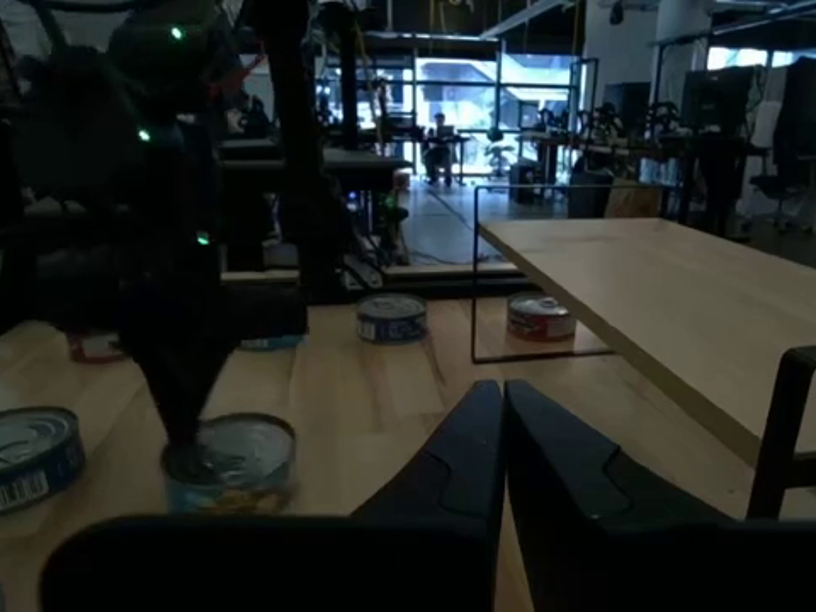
1. Is the blue-labelled tin at (5, 459) at a distance of less than 20 centimeters from the tips of the gripper fingers?
no
